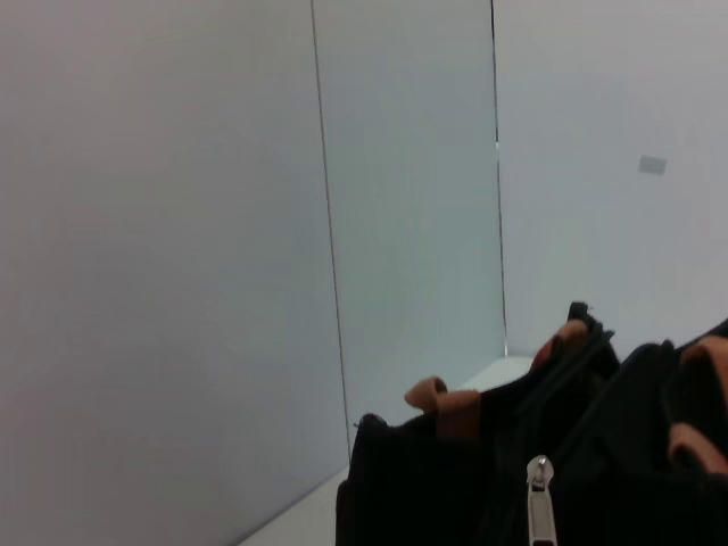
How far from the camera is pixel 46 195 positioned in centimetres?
44.0

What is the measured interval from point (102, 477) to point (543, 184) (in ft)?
2.29

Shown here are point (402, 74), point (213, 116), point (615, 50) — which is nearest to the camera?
point (213, 116)

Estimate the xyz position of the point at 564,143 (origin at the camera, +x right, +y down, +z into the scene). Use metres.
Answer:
(0.281, -0.179, 0.940)

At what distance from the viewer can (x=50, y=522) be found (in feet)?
1.52

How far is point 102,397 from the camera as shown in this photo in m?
0.49

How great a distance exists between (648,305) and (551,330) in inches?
5.40

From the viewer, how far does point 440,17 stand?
32.65 inches

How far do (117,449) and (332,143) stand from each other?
343 mm

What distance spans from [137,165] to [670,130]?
67.2 cm

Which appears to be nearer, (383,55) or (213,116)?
(213,116)

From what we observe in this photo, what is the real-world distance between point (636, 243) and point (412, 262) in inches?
12.51

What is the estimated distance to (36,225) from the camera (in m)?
0.44

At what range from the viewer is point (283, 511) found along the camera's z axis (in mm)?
663

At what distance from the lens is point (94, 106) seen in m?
0.46

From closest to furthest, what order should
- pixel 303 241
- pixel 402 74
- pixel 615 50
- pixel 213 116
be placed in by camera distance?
pixel 213 116, pixel 303 241, pixel 402 74, pixel 615 50

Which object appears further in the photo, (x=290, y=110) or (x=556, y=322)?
(x=556, y=322)

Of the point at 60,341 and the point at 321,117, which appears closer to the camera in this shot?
the point at 60,341

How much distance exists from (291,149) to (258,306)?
0.14 metres

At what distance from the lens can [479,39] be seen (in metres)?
0.92

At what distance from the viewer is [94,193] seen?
1.538 feet

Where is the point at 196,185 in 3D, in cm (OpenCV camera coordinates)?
(-12.4, -7.0, 54.0)

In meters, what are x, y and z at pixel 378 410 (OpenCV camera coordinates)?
(0.025, 0.153, 0.789)
